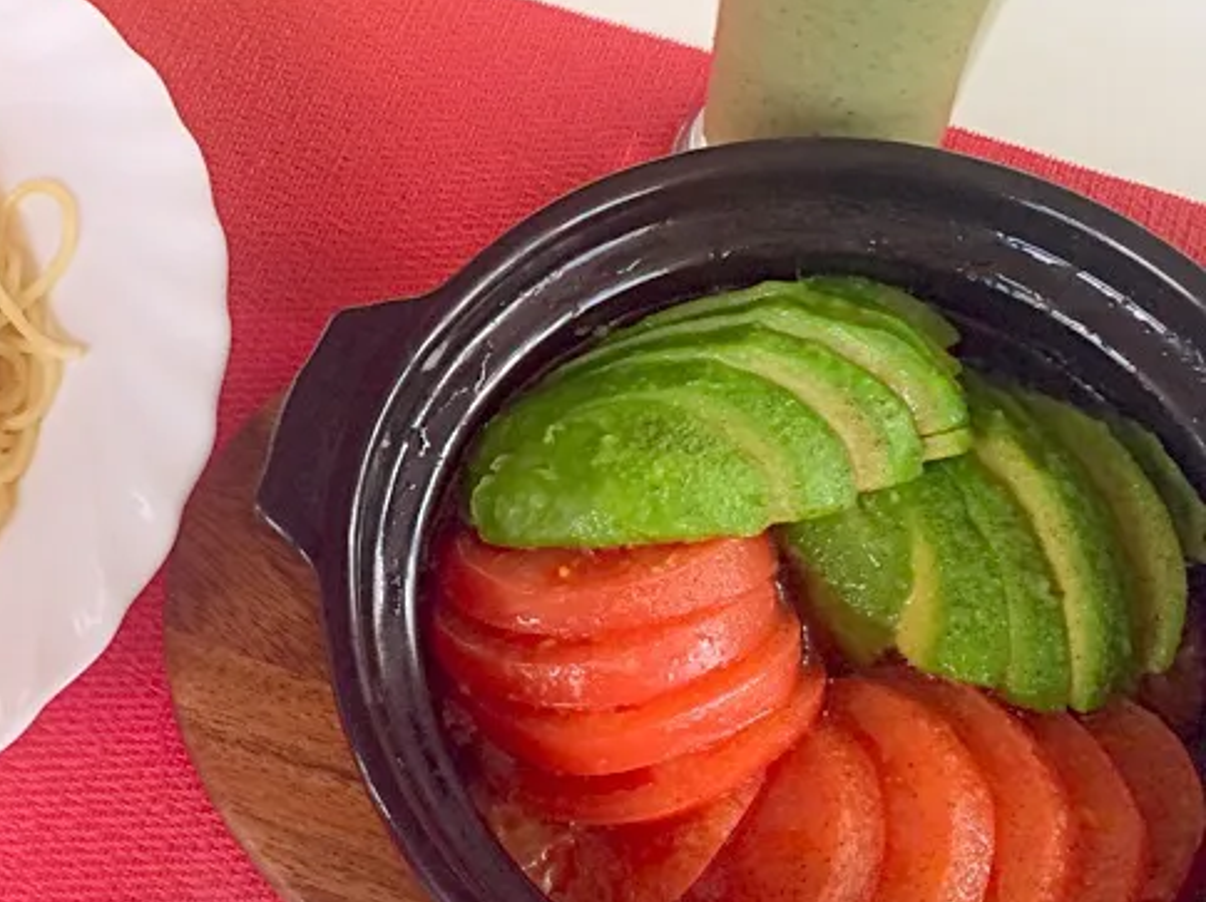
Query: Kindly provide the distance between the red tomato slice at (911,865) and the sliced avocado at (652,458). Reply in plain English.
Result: That's roughly 86 mm.
